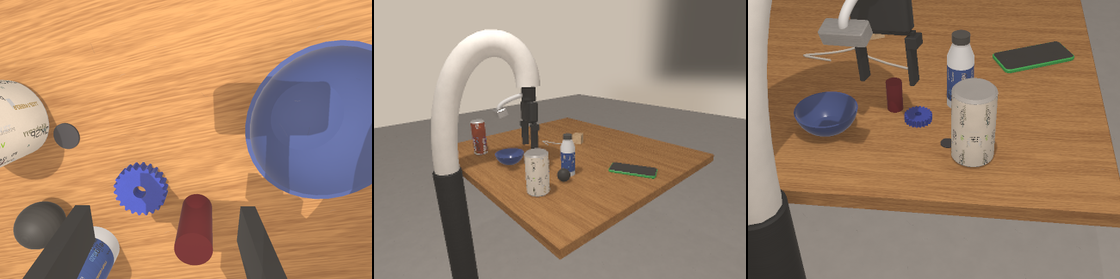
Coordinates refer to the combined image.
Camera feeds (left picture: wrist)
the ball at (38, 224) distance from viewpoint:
8 inches
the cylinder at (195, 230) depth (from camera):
6 inches
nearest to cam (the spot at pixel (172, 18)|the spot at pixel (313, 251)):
the spot at pixel (172, 18)
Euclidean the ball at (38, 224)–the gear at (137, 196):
3 inches
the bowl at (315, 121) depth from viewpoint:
7 inches
